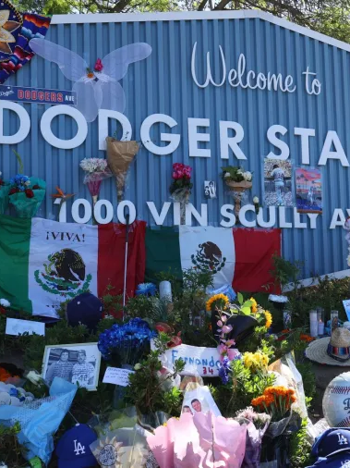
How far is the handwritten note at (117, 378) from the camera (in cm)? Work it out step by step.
Edges: (102, 378), (129, 383)
Physical size ≈ 24.5 cm
Size in pixels = √((129 - 102)² + (383 - 378)²) = 27 px
Focal length ≈ 710 px
Distance from the camera = focal length · physical size / size in pixels = 710 · 24.5 / 27 = 644.3 cm
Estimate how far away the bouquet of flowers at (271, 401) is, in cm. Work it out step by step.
Edges: (251, 401), (295, 401)
Physical size ≈ 37.6 cm
Size in pixels = 295 - 251 = 44 px
Distance from the camera = focal length · physical size / size in pixels = 710 · 37.6 / 44 = 606.7 cm
